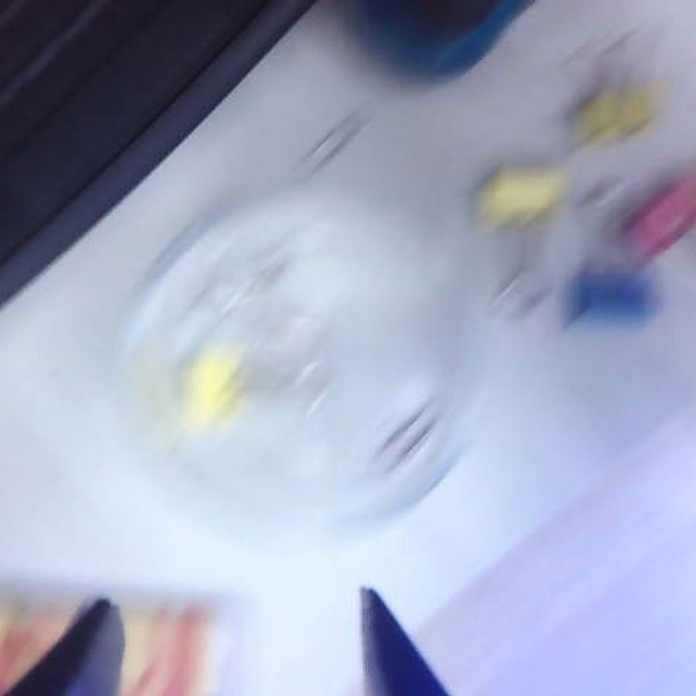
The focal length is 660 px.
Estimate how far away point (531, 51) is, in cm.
23.6
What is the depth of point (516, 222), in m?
0.24
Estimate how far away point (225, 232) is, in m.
0.24
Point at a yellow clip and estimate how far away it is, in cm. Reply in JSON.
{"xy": [518, 196], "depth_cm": 23.5}
